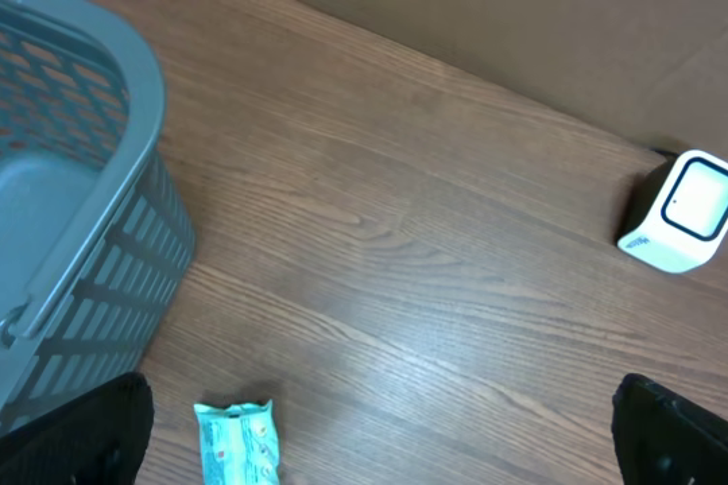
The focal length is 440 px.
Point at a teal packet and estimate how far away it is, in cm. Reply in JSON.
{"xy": [237, 429], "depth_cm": 41.1}
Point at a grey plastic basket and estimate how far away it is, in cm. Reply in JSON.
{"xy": [70, 236], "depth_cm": 21.4}
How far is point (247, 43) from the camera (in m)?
0.567
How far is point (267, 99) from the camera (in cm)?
54.9
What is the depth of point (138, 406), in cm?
9.0
